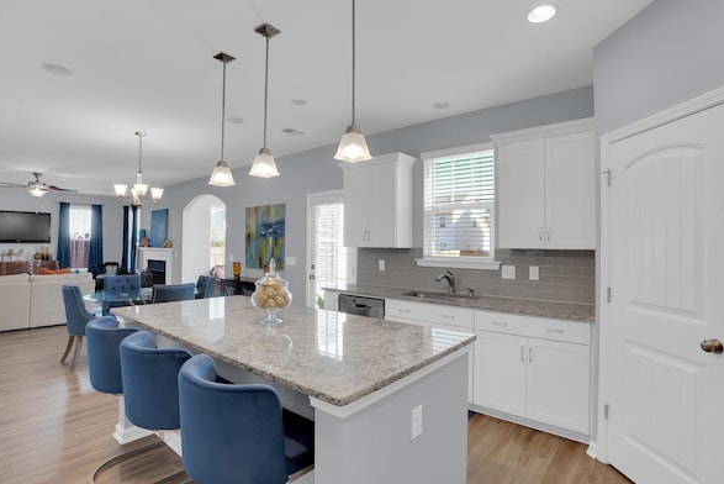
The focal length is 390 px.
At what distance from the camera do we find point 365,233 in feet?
14.1

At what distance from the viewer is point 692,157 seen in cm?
200

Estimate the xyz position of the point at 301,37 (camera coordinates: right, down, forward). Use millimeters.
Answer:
(-399, -1340, 2565)

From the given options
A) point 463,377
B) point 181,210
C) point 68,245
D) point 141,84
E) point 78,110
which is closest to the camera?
point 463,377

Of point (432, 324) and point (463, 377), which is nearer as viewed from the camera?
point (463, 377)

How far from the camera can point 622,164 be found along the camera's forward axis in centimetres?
245

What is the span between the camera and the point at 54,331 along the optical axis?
591cm

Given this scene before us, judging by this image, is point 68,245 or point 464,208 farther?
point 68,245

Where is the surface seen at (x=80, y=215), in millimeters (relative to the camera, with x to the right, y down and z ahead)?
(-7970, -751, 10865)

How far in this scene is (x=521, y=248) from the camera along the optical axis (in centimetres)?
339

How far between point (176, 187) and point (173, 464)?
22.8ft

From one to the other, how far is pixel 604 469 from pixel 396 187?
2800mm

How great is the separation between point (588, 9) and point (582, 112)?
3.94 ft

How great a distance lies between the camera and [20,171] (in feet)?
23.5

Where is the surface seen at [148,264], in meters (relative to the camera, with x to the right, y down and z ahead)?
(-4.88, 0.52, 8.80)

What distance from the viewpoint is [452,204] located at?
4019 millimetres

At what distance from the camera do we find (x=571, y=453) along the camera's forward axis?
2.66m

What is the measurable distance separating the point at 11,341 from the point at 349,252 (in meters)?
4.87

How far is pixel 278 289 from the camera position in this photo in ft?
7.30

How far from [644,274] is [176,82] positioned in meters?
3.64

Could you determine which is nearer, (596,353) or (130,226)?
(596,353)

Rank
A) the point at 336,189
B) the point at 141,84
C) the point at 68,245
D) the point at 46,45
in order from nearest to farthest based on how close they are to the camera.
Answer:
the point at 46,45
the point at 141,84
the point at 336,189
the point at 68,245

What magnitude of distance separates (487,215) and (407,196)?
2.83 ft
